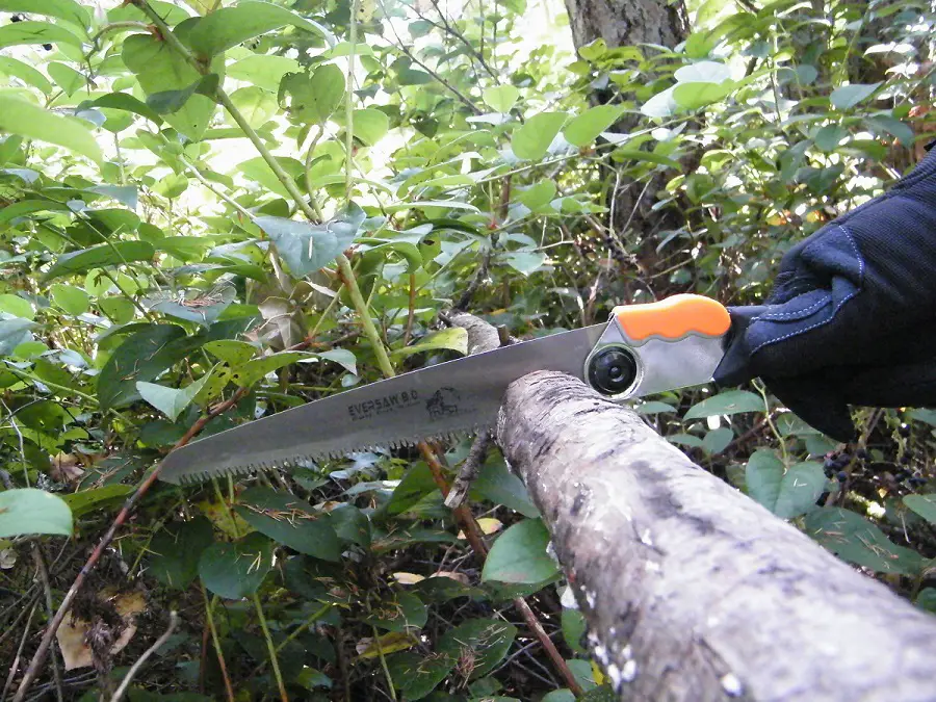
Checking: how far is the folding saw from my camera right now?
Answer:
~44.1 cm
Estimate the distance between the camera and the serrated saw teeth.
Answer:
~46.3 cm
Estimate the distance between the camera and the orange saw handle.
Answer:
~44.1 cm
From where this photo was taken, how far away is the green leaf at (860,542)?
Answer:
~45.8 cm
